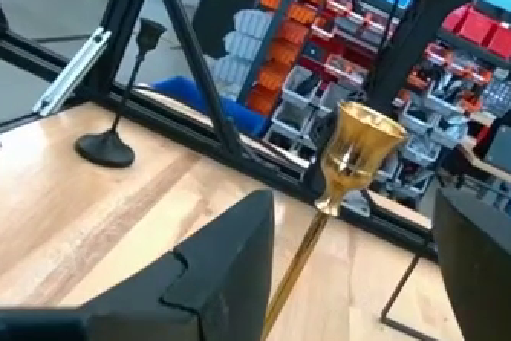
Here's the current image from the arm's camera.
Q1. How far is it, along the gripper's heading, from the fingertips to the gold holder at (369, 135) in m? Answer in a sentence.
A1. Only counting the approach direction, the gold holder is forward of the fingertip plane by 0.09 m.

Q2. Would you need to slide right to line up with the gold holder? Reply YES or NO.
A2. YES

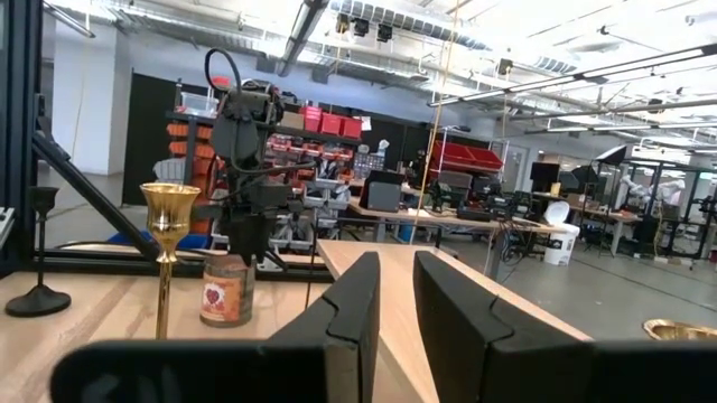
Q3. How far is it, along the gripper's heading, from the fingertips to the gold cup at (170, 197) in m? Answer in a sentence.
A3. Only counting the approach direction, the gold cup at (170, 197) is forward of the fingertip plane by 0.10 m.

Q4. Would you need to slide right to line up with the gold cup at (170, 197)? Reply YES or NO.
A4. NO

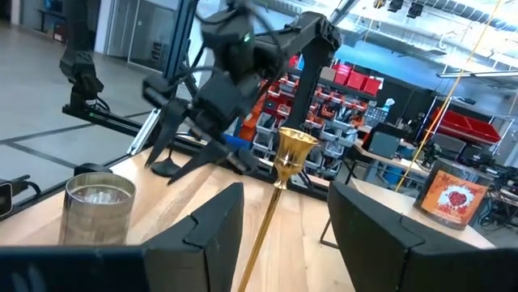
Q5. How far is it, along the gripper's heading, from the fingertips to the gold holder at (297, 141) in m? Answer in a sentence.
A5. Only counting the approach direction, the gold holder is forward of the fingertip plane by 0.09 m.

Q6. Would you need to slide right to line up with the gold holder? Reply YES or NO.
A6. YES

